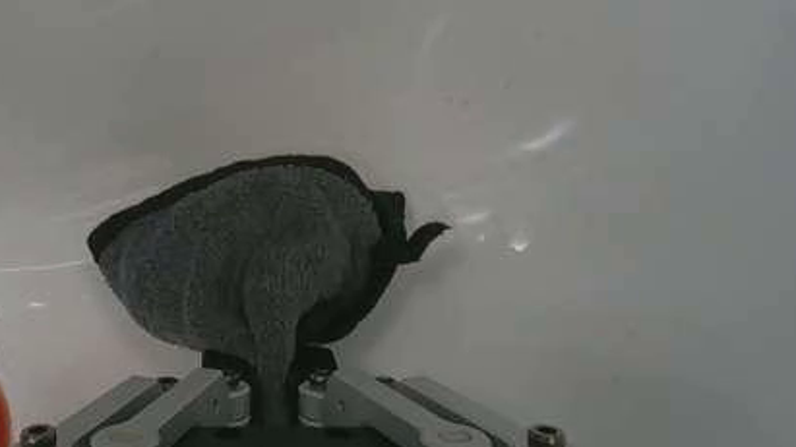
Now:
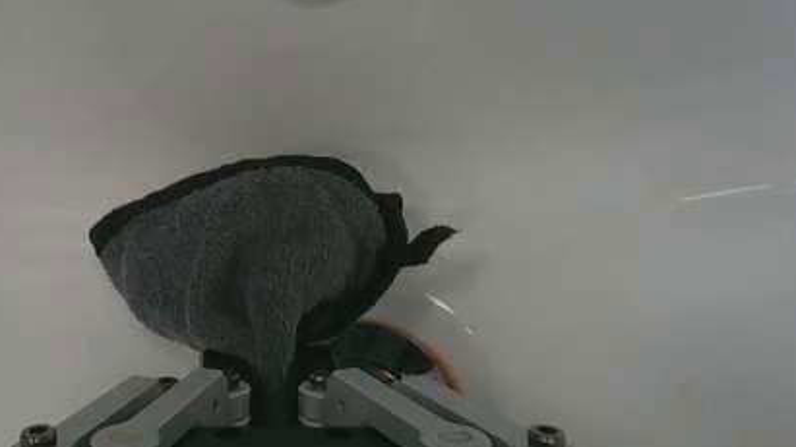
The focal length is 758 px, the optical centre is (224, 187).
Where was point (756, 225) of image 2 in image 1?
hidden
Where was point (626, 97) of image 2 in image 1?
[120, 165]
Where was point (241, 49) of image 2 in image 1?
out of view
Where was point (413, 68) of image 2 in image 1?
out of view
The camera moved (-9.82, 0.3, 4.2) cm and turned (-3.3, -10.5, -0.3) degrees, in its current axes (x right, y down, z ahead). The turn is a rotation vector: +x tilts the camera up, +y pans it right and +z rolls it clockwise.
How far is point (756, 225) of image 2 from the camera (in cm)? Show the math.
Match in image 1: hidden, so can't triangulate
Depth by eye ≈ 21.0 cm
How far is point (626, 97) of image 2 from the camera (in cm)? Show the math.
Match in image 1: (120, 165)
Lens distortion: small
Without the rotation = (120, 165) rotated by (3.3, 10.5, 0.3) degrees = (260, 121)
Parallax in x = 260 - 626 = -366 px
Pixels from centre = 260 - 224 = 36 px
Depth = (focal length × move right - pixels from centre × move ahead) / parallax = (758 × (-9.82) - 36 × 4.2) / (-366) = (-7443.56 - 151.2) / (-366) = -7594.76 / (-366) = 20.8 cm
